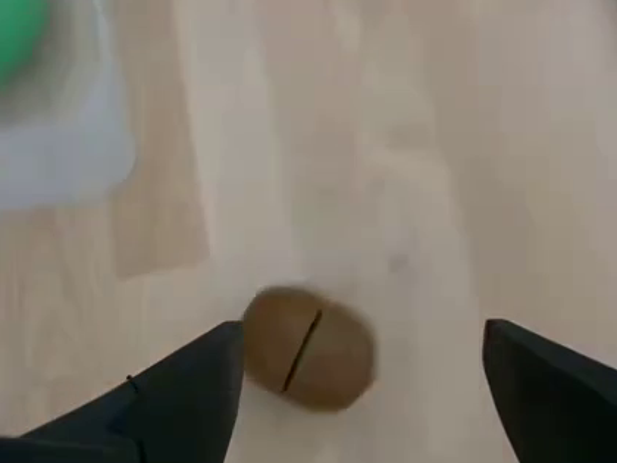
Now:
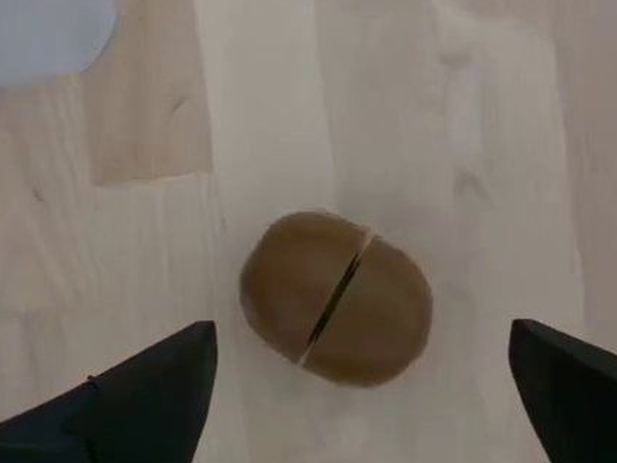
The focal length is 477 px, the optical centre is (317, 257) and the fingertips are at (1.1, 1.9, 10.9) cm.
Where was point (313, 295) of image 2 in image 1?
[288, 342]
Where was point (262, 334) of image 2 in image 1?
[252, 372]
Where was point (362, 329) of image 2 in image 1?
[325, 366]
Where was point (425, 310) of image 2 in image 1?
[371, 352]
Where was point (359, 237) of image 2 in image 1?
[318, 300]
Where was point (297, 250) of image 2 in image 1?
[275, 309]
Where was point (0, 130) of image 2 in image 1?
[44, 239]
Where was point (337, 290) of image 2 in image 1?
[305, 337]
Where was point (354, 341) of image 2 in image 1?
[321, 376]
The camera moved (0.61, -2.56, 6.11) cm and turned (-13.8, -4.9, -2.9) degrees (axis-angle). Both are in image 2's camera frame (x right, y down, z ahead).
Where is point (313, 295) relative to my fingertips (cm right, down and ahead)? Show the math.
Match in image 1: (288, 342)
Lens distortion: small
Corrected for the turn = (288, 342) rotated by (13.8, 4.9, 2.9) degrees = (328, 226)
Shift in y = 226 - 295 = -69 px
Pixels from centre = 226 - 257 = -31 px
Depth = (focal length * move down - pixels from centre * move ahead) / shift = (477 * (-2.56) - (-31) * 6.11) / (-69) = (-1221.12 - (-189.41)) / (-69) = -1031.71 / (-69) = 15.0 cm
Right of the camera = (x - centre x) * depth / focal length = (313 - 317) * 15.0 / 477 = -0.1 cm
Down from the camera = (y - centre y) * depth / focal length = (295 - 257) * 15.0 / 477 = 1.2 cm
From the fingertips = (right, down, depth) - fingertips = (-0.1, 1.2, 15.0) - (1.1, 1.9, 10.9) = (-1.2, -0.7, 4.1) cm
Is that point where the fingertips would close? no
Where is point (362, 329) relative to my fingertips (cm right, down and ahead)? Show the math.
Match in image 1: (325, 366)
Lens distortion: small
Corrected for the turn = (325, 366) rotated by (13.8, 4.9, 2.9) degrees = (363, 251)
Shift in y = 251 - 329 = -78 px
Pixels from centre = 251 - 257 = -6 px
Depth = (focal length * move down - pixels from centre * move ahead) / shift = (477 * (-2.56) - (-6) * 6.11) / (-78) = (-1221.12 - (-36.66)) / (-78) = -1184.46 / (-78) = 15.2 cm
Right of the camera = (x - centre x) * depth / focal length = (362 - 317) * 15.2 / 477 = 1.4 cm
Down from the camera = (y - centre y) * depth / focal length = (329 - 257) * 15.2 / 477 = 2.3 cm
From the fingertips = (right, down, depth) - fingertips = (1.4, 2.3, 15.2) - (1.1, 1.9, 10.9) = (0.3, 0.4, 4.3) cm
Is that point where the fingertips would close? no
